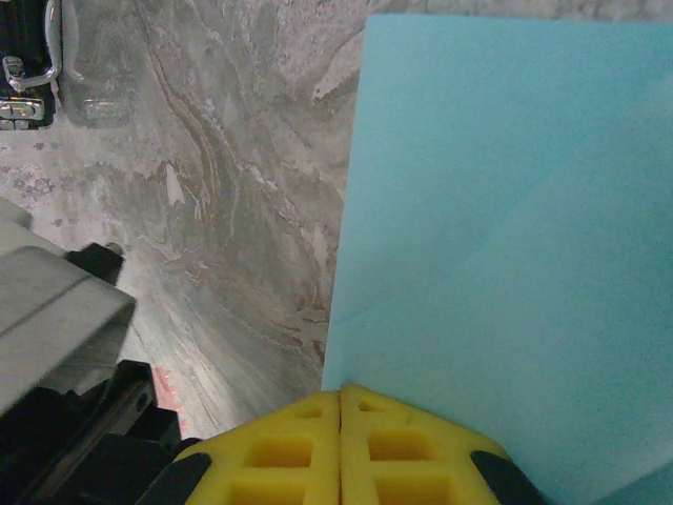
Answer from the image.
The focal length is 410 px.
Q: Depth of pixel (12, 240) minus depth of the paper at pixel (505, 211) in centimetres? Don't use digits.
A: two centimetres
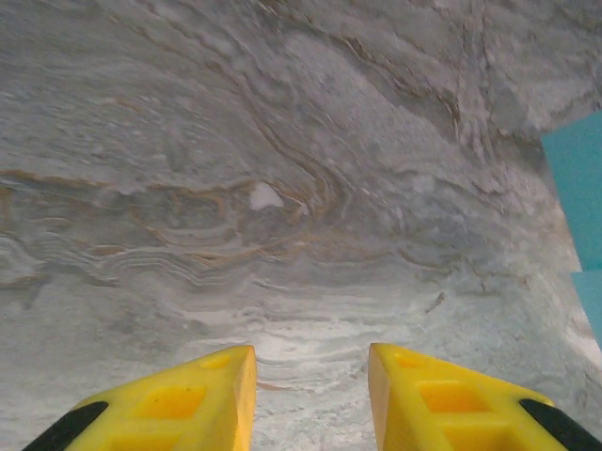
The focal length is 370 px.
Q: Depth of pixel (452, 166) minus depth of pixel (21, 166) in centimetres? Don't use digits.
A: thirteen centimetres
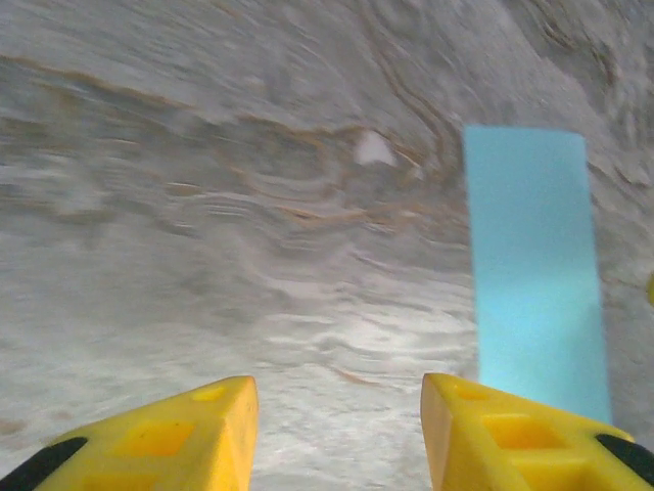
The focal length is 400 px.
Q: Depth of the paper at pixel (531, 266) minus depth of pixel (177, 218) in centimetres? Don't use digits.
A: seven centimetres
